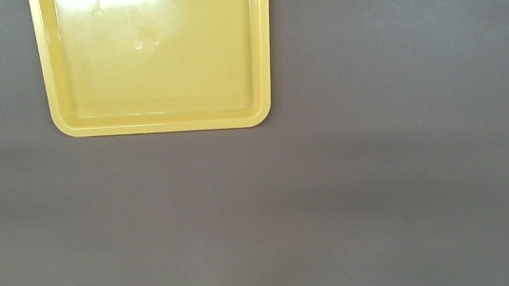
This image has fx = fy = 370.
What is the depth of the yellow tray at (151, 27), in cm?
53.5
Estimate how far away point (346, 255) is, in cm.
66.7
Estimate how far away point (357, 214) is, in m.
0.644
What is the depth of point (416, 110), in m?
0.593
